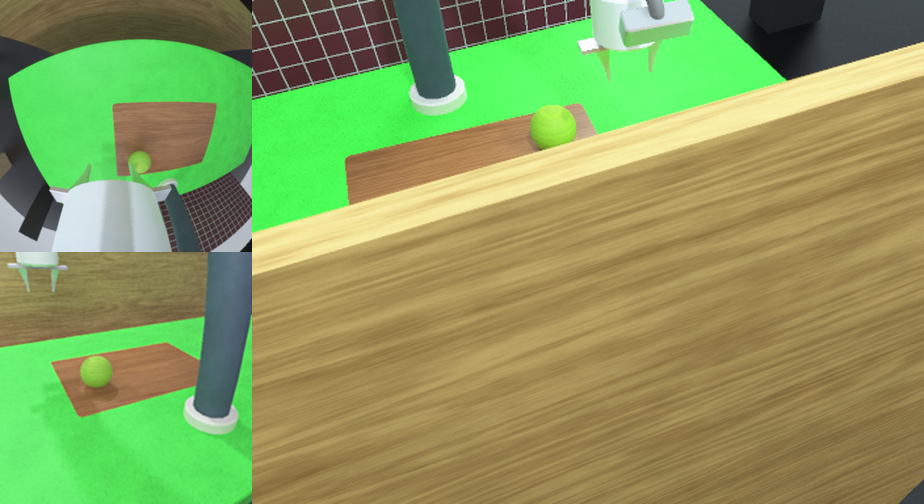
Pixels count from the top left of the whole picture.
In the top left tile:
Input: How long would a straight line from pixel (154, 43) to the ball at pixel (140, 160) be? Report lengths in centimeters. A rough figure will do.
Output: 31 centimeters
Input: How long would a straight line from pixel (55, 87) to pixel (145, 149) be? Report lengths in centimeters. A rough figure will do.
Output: 32 centimeters
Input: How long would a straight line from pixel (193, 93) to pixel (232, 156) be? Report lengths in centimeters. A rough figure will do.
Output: 53 centimeters
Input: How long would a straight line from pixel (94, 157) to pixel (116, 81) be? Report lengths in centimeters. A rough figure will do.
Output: 23 centimeters
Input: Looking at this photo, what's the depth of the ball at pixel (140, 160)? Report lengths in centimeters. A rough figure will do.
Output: 28 centimeters
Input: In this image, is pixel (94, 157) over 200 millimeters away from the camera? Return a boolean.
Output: True
